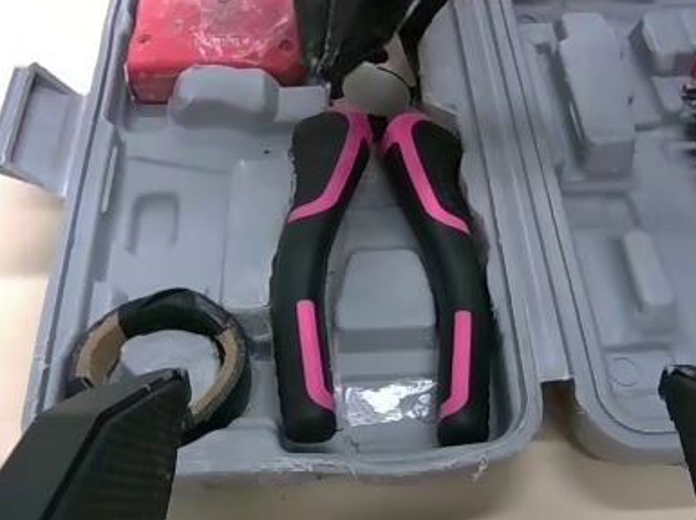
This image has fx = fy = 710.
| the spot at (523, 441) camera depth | 149mm |
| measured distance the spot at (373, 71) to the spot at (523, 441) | 143mm |
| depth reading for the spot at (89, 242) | 197mm |
